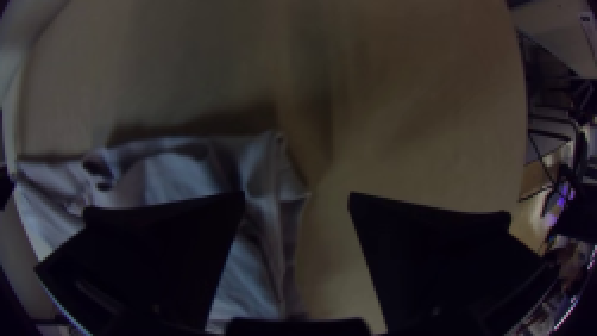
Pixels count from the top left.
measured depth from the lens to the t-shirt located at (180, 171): 118 mm.
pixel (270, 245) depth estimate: 125 mm.
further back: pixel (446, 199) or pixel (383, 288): Pixel (446, 199).
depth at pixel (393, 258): 70 mm.
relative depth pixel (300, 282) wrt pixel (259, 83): 24 mm.
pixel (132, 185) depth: 120 mm.
